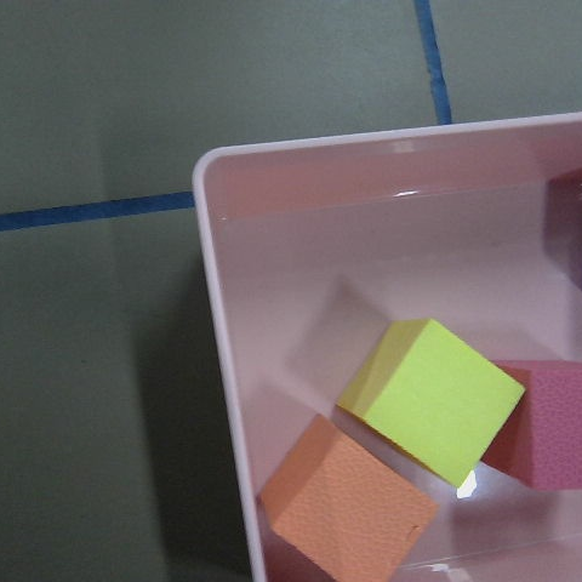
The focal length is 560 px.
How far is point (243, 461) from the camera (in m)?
0.243
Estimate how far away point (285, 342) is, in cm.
34.3
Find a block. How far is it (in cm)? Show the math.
Position in the image: (334, 500)
Opposite edges: (283, 463), (404, 555)
Apparent size = sqrt((404 - 283)**2 + (555 - 463)**2) = 152 px
Real size ~ 8.0 cm
Depth = focal length * real size / apparent size = 560 * 8.0 / 152 = 29.5 cm
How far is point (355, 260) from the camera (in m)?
0.350
